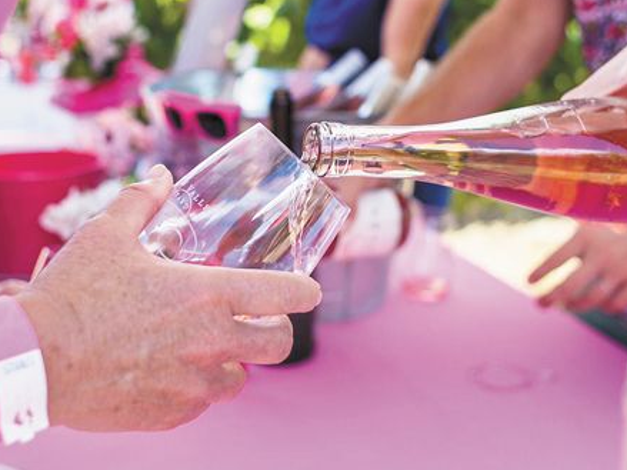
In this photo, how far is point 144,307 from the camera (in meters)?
0.54

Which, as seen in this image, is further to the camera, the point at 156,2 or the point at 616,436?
the point at 156,2

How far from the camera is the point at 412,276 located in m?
1.38

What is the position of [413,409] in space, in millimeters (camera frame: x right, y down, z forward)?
(113, 198, 988)

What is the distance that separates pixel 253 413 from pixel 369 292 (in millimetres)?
328

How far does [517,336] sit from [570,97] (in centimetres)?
46

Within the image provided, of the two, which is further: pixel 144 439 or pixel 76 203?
pixel 76 203

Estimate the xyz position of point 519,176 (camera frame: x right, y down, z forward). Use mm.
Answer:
(194, -55, 817)

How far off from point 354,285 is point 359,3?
5.28ft

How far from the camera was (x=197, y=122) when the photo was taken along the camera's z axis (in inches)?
48.8

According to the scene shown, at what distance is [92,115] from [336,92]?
40.1 inches

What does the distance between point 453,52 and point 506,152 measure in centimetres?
61

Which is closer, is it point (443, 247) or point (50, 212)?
point (50, 212)

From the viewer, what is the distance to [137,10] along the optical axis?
4.11 meters

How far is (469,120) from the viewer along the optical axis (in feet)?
2.61

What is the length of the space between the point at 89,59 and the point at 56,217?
1.36 m

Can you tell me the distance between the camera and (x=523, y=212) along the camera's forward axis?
4497 millimetres

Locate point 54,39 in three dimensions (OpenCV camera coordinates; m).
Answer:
(-0.72, -0.55, 2.43)

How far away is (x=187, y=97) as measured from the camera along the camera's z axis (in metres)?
1.24

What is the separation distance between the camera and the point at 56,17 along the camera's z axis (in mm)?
2419

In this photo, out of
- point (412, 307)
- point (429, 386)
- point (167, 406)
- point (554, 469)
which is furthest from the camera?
point (412, 307)

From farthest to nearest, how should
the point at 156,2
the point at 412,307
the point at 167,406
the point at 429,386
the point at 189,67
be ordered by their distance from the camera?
the point at 156,2
the point at 189,67
the point at 412,307
the point at 429,386
the point at 167,406

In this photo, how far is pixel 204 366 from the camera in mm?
575
